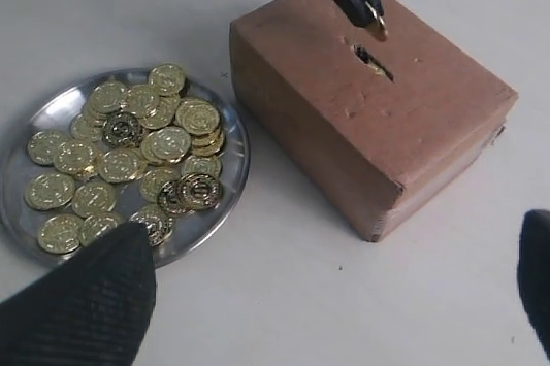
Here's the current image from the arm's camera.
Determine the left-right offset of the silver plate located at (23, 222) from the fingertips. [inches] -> left: 9.4
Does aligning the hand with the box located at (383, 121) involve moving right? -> Yes
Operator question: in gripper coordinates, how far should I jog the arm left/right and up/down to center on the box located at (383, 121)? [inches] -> right: 1.6 / down: 2.3
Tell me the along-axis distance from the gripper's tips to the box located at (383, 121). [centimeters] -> 23.7
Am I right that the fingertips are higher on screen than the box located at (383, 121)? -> No
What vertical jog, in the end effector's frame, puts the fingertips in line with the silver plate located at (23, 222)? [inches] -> down: 5.9
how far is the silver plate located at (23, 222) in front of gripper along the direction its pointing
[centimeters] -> 25.0
